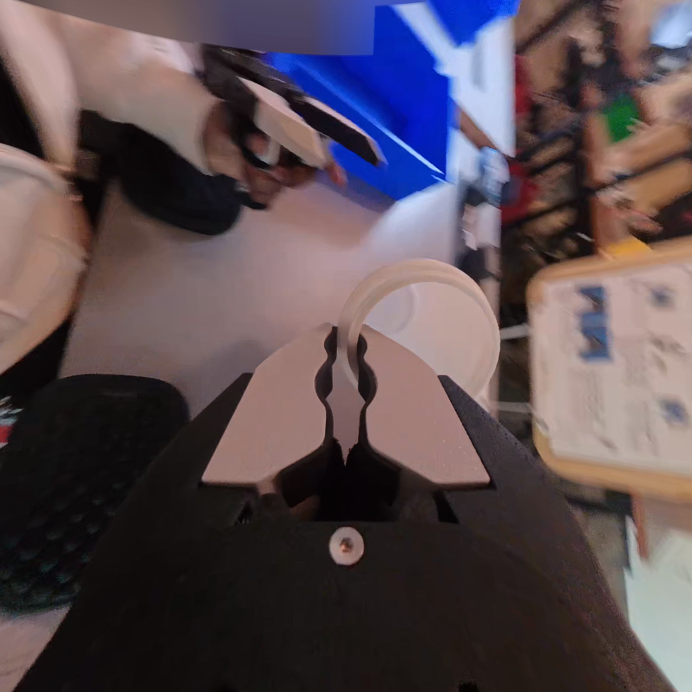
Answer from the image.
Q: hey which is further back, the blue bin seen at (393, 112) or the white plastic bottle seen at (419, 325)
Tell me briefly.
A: The blue bin, by depth.
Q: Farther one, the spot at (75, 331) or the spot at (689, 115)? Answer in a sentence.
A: The spot at (689, 115) is farther.
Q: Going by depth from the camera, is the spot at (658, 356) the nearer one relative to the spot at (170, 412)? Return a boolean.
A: False
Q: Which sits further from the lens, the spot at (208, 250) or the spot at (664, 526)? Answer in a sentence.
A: My answer is the spot at (664, 526).
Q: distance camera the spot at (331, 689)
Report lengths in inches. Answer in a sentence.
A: It's roughly 1.4 in from the lens.
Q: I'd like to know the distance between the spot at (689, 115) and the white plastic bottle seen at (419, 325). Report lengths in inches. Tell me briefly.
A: 127.2 in
